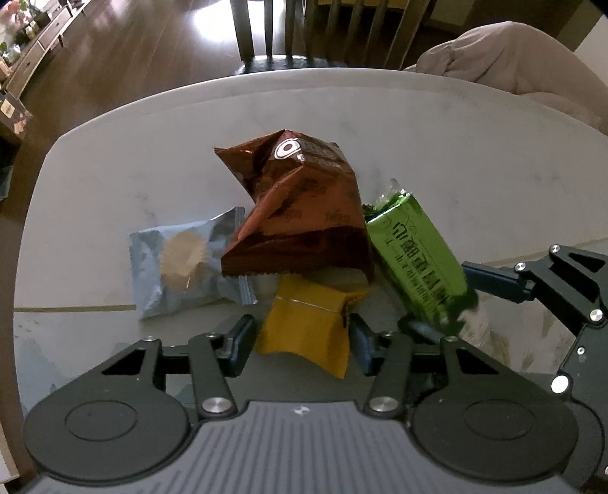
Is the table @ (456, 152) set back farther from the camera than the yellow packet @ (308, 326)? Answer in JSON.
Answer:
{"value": true}
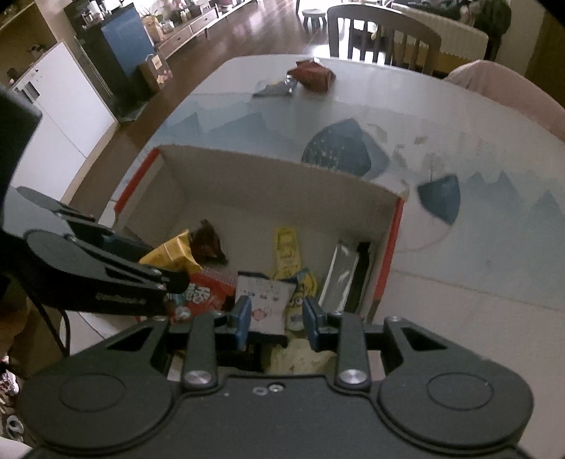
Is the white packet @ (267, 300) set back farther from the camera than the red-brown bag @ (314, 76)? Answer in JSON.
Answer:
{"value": false}
